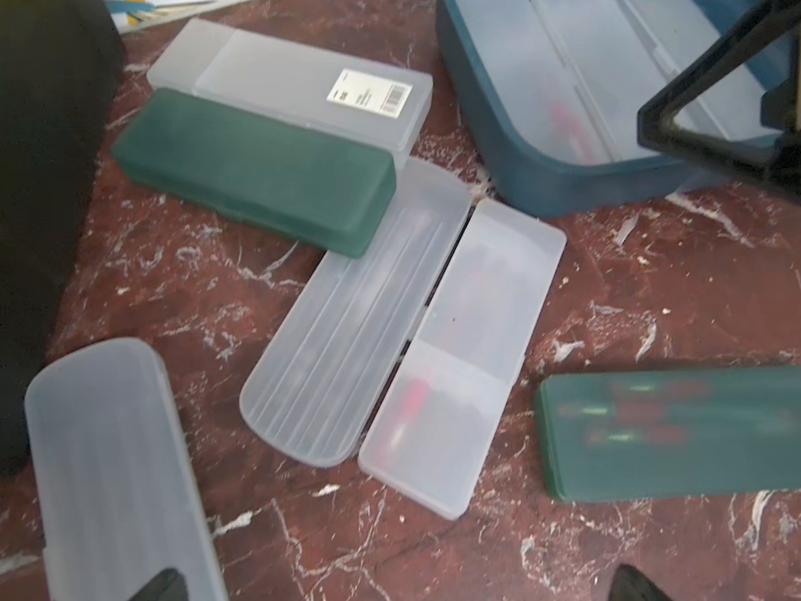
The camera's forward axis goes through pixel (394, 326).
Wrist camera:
**Tell me where the barcode label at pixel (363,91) is, measured from the fingertips: x, y, z in m, camera axes x right, y down, z forward.**
(-0.024, -0.214, 0.238)

